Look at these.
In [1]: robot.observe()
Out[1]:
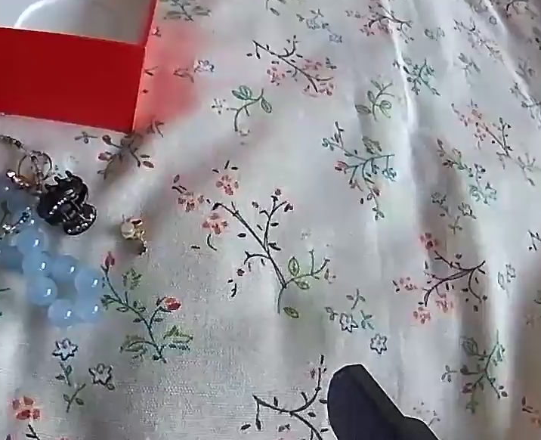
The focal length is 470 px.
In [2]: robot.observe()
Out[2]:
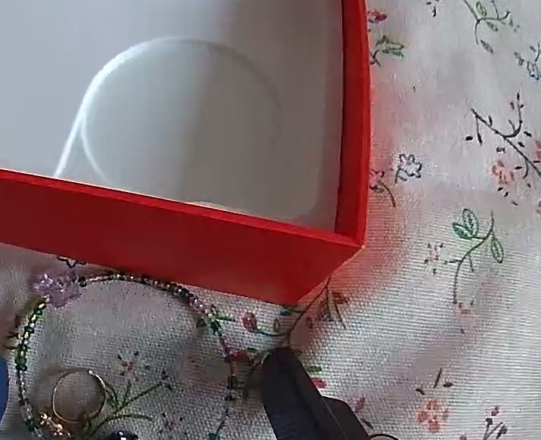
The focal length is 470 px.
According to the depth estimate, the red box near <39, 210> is 4 inches from the camera.
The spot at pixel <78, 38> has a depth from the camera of 5 inches.
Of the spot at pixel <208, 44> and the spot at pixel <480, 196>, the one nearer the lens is the spot at pixel <208, 44>.
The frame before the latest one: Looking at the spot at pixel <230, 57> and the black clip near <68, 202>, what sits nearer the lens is the black clip near <68, 202>.
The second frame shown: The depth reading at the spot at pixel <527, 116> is 7 inches.
